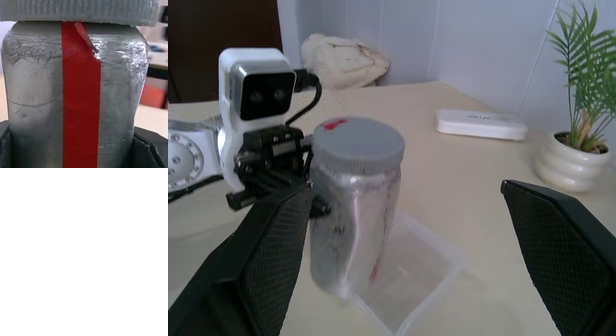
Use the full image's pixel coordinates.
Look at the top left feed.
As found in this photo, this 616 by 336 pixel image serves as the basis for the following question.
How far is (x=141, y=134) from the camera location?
8.5cm

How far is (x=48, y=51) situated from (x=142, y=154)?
3.7 cm

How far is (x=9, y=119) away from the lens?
8.5 cm

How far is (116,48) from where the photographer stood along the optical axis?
7.5 cm

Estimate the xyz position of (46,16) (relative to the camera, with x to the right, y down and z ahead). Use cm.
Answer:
(-0.9, -1.7, 7.3)

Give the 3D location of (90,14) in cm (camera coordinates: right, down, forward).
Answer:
(0.1, -1.7, 7.4)

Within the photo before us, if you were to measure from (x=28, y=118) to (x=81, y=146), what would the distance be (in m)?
0.016

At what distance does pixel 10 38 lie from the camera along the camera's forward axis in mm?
77

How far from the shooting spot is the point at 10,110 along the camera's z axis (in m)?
0.083

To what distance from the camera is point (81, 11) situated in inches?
2.88

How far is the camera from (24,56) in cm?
7.5

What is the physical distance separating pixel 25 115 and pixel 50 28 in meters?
0.024

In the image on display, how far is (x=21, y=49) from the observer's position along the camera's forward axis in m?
0.075
